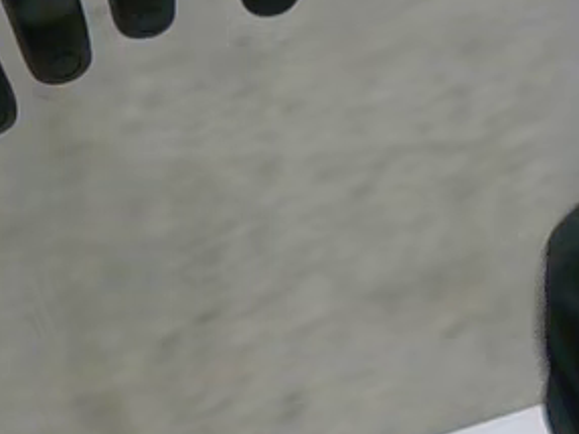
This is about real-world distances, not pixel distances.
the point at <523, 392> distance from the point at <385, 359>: 203 millimeters.
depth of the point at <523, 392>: 886 millimeters.
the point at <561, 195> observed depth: 928 millimeters.
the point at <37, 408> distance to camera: 614 millimeters.
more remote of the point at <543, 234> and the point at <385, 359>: The point at <543, 234>.
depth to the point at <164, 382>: 669 millimeters.
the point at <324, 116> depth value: 766 millimeters.
